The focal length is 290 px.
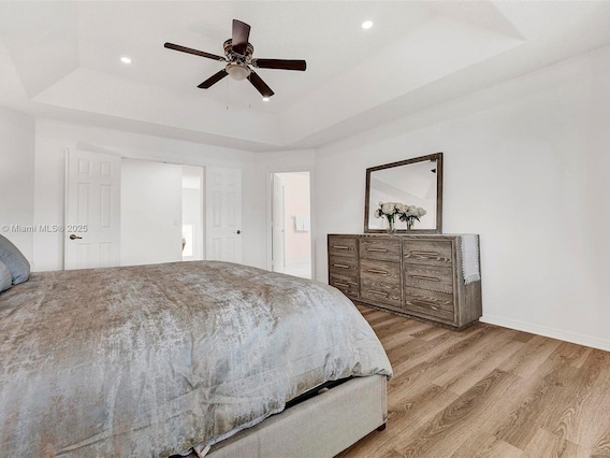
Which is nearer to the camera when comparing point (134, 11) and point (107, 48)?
point (134, 11)

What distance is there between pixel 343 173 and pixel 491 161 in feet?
6.61

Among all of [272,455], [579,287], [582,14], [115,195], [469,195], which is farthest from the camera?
[115,195]

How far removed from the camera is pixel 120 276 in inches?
68.7

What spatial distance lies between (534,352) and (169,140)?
4.88m

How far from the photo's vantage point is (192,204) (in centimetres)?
774

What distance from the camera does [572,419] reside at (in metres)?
1.51

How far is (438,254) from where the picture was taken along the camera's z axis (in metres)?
2.86

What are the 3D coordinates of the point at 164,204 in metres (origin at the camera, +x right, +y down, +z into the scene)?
(-2.83, -0.49, 5.63)

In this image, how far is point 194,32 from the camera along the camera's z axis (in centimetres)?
254

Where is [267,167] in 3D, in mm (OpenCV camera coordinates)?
(-677, -1112, 5112)

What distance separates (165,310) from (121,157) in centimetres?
375

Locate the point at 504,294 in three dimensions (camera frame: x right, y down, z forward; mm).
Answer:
(1964, 643, 2912)

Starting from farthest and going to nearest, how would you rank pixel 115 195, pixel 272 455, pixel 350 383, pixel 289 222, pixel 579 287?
pixel 289 222
pixel 115 195
pixel 579 287
pixel 350 383
pixel 272 455

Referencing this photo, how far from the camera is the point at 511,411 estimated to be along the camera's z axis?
5.15 feet

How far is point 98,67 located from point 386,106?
3.21 metres

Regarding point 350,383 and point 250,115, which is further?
point 250,115

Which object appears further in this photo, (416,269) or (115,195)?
(115,195)

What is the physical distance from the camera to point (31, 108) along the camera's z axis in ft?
10.0

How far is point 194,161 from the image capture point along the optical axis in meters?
4.50

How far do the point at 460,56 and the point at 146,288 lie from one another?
303cm

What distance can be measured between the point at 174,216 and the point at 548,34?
19.2 feet

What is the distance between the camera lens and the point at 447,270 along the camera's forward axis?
280 centimetres
